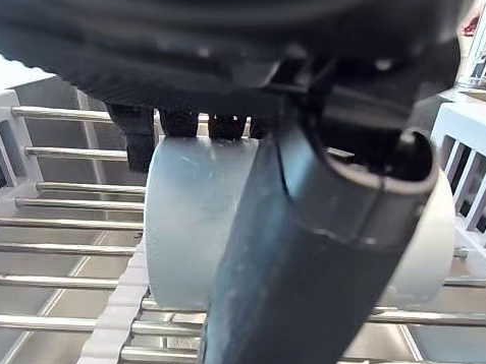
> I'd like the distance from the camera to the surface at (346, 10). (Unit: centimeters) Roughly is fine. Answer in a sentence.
Looking through the camera, the surface at (346, 10) is about 5 cm away.
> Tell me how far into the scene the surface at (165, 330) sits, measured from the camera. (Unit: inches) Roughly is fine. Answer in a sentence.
In this image, the depth of the surface at (165, 330) is roughly 4 in.
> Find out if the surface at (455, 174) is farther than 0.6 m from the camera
no
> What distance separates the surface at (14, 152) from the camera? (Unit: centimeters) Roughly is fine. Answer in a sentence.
The surface at (14, 152) sits 26 cm from the camera.
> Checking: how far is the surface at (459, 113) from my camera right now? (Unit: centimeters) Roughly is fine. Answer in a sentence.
From where the picture was taken, the surface at (459, 113) is about 24 cm away.
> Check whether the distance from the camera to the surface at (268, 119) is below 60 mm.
no
